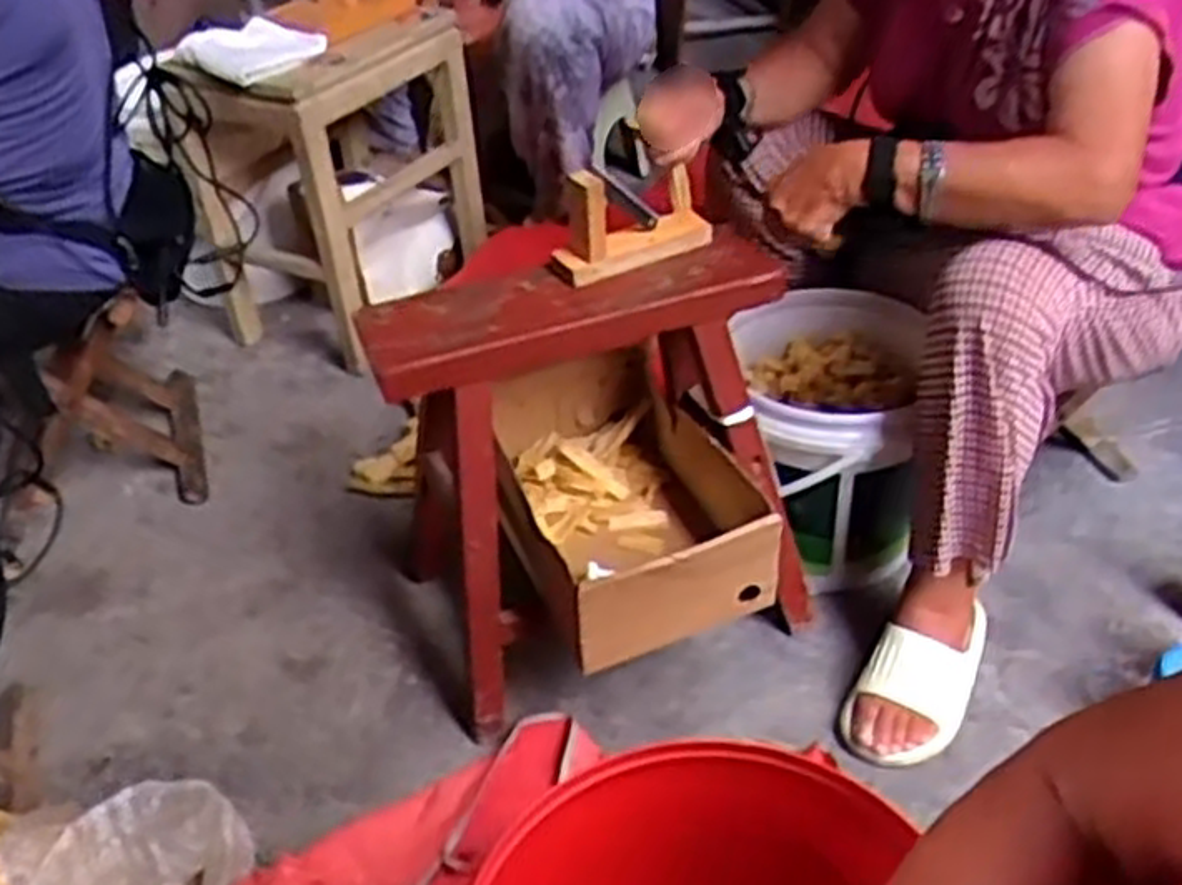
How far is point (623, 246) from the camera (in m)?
1.05
